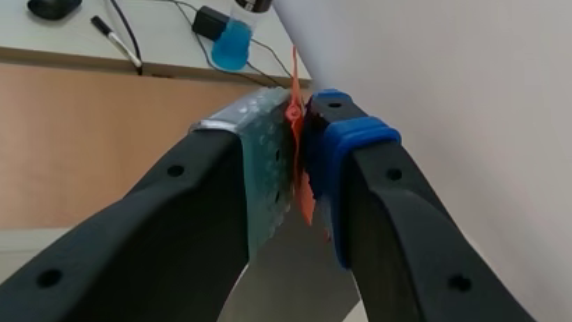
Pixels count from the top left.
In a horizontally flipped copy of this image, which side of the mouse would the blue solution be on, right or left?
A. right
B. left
B.
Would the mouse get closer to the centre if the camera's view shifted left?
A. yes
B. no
A.
